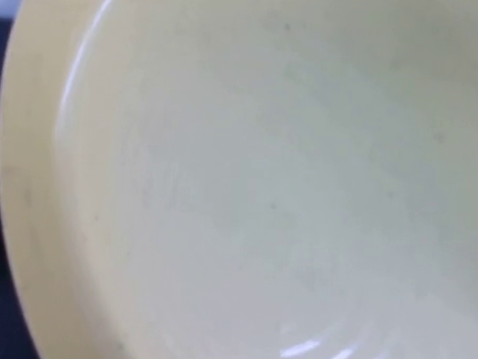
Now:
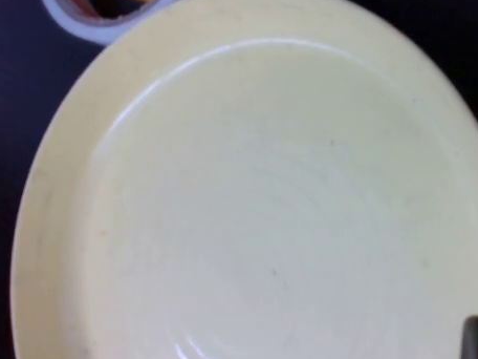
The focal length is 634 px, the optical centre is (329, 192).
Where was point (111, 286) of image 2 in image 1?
[107, 263]
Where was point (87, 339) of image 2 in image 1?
[105, 328]
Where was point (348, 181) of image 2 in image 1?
[291, 45]
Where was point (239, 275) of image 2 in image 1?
[219, 201]
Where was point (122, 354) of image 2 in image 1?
[139, 330]
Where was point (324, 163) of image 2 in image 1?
[260, 36]
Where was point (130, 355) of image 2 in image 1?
[147, 328]
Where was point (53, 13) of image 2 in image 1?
out of view
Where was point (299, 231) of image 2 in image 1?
[260, 126]
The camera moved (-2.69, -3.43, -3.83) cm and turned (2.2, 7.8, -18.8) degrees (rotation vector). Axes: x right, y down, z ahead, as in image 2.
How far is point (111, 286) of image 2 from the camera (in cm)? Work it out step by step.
In image 1: (107, 263)
Lens distortion: small
Without the rotation = (107, 263) rotated by (-2.2, -7.8, 18.8) degrees = (-11, 197)
Shift in x = -11 - 111 = -122 px
Pixels from centre = -11 - 329 = -340 px
Depth = (focal length * move right - pixels from centre * move ahead) / shift = (634 * (-2.69) - (-340) * (-3.83)) / (-122) = (-1705.46 - 1302.2) / (-122) = -3007.66 / (-122) = 24.7 cm
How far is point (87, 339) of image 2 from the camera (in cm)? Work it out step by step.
In image 1: (105, 328)
Lens distortion: small
Without the rotation = (105, 328) rotated by (-2.2, -7.8, 18.8) degrees = (-38, 263)
Shift in x = -38 - 87 = -125 px
Pixels from centre = -38 - 329 = -367 px
Depth = (focal length * move right - pixels from centre * move ahead) / shift = (634 * (-2.69) - (-367) * (-3.83)) / (-125) = (-1705.46 - 1405.61) / (-125) = -3111.07 / (-125) = 24.9 cm
